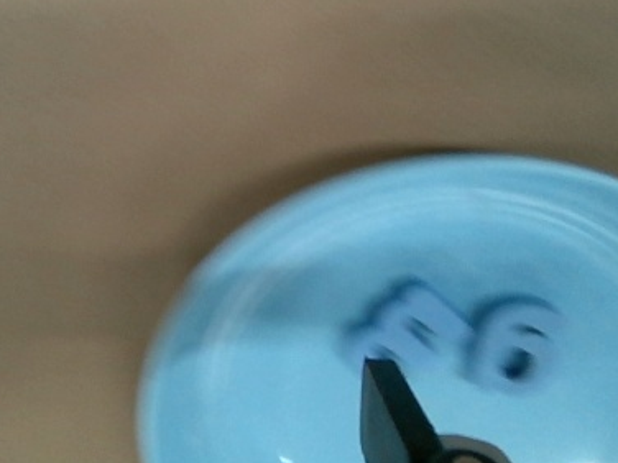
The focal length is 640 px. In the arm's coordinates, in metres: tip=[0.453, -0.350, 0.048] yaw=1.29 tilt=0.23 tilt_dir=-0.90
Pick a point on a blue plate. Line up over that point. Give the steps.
Blue plate: at (551, 304)
Spot straight below the gripper: (196, 319)
Offset right in the picture ≈ 0.108 m
Offset up in the picture ≈ 0.003 m
Picture right, in the arm's axes = (cos(yaw), sin(yaw)) = (cos(1.29), sin(1.29)) = (0.277, 0.961)
Picture up, in the arm's axes = (-sin(yaw), cos(yaw)) = (-0.961, 0.277)
Move = offset right × picture right + offset up × picture up = 0.108 × (0.277, 0.961) + 0.003 × (-0.961, 0.277) = (0.027, 0.105) m
New position = tip + move = (0.453, -0.350) + (0.027, 0.105) = (0.480, -0.245) m
Length of the move = √(0.027² + 0.105²) = 0.108 m
Lined up already (within 0.02 m)? 0.108 ≥ 0.02, so no
